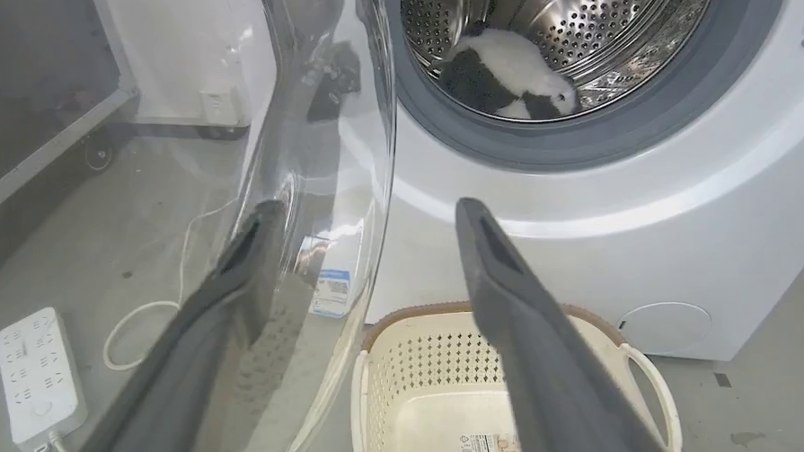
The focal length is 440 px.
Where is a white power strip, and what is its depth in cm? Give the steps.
Position in the image: (37, 375)
Edges: (4, 393), (79, 380)
Size in the image = √((79 - 4)² + (393 - 380)²) = 76 px
True size ≈ 11.1 cm
Depth = focal length · true size / size in the image = 440 · 11.1 / 76 = 64.3 cm
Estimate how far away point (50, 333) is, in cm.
70.5
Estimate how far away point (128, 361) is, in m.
0.680
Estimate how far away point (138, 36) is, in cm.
108.8
